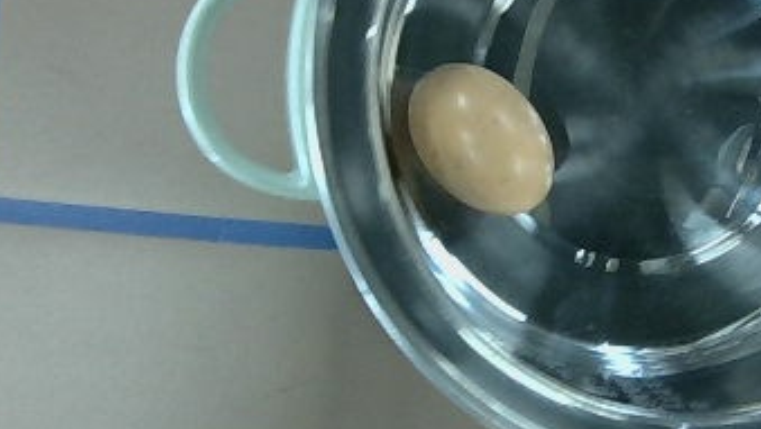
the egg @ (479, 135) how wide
58 mm
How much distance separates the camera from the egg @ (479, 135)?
349 mm
